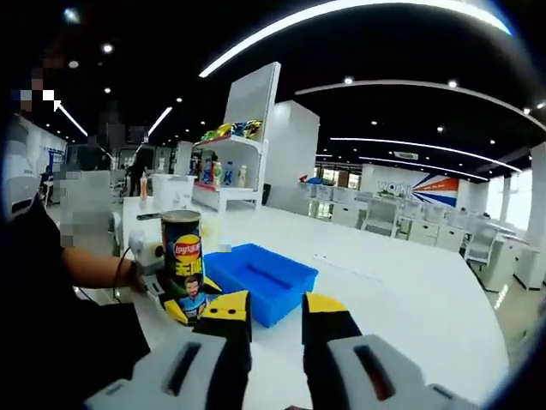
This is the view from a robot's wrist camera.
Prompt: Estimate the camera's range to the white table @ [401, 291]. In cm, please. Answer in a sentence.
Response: The distance from the camera to the white table @ [401, 291] is 38.6 cm.

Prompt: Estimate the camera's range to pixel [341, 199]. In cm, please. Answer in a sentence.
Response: The distance from the camera to pixel [341, 199] is 261.8 cm.

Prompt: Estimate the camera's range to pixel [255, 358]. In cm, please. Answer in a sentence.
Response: The distance from the camera to pixel [255, 358] is 20.9 cm.

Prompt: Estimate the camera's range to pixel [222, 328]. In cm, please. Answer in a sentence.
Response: The distance from the camera to pixel [222, 328] is 6.6 cm.

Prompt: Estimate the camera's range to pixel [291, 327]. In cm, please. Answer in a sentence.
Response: The distance from the camera to pixel [291, 327] is 29.0 cm.

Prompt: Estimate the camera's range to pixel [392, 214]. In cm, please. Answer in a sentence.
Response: The distance from the camera to pixel [392, 214] is 196.5 cm.

